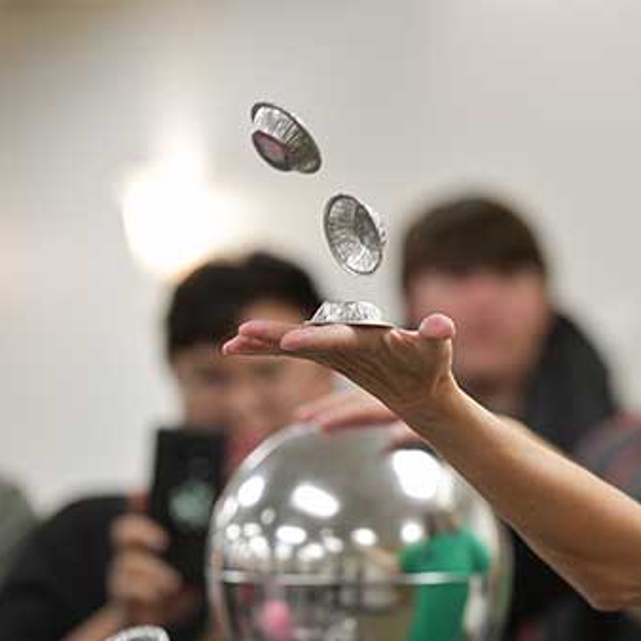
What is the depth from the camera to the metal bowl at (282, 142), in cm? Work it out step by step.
Opposite edges: (252, 106), (317, 172)
Physical size across the line of sight ≈ 6.0 cm
Apparent size = √((317 - 252)² + (172 - 106)²) = 93 px
Focal length ≈ 2490 px
Depth = focal length × physical size / apparent size = 2490 × 6.0 / 93 = 160.6 cm
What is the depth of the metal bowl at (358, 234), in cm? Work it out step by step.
Opposite edges: (336, 194), (373, 274)
Physical size across the line of sight ≈ 5.6 cm
Apparent size = √((373 - 336)² + (274 - 194)²) = 88 px
Depth = focal length × physical size / apparent size = 2490 × 5.6 / 88 = 158.5 cm
